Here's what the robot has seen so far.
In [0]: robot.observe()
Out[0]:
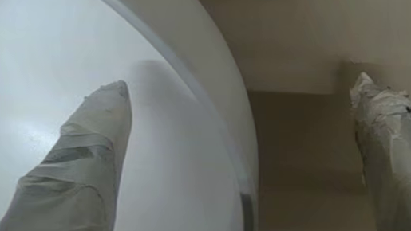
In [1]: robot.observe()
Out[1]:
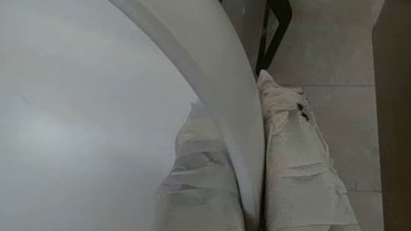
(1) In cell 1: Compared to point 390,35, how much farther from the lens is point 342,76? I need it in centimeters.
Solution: 31.8 centimetres
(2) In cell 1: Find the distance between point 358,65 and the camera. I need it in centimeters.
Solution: 120.3 centimetres
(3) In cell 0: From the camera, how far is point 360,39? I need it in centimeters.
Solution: 14.4 centimetres
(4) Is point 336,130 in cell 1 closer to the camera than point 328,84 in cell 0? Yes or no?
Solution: no
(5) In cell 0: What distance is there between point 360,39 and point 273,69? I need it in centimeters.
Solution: 2.7 centimetres
